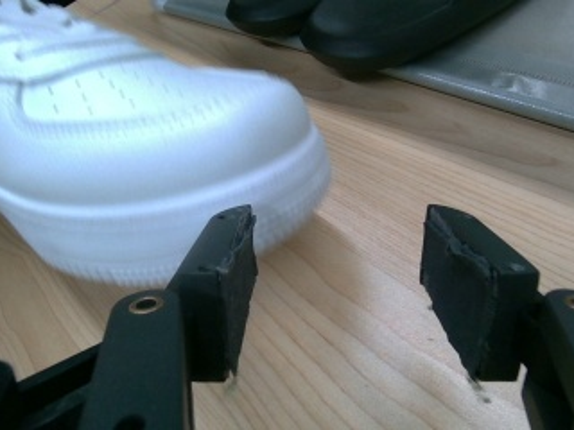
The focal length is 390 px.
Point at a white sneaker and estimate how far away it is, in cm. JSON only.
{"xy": [106, 142], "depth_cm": 11.2}
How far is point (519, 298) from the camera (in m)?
0.071
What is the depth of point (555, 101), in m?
0.198
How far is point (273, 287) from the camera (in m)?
0.181
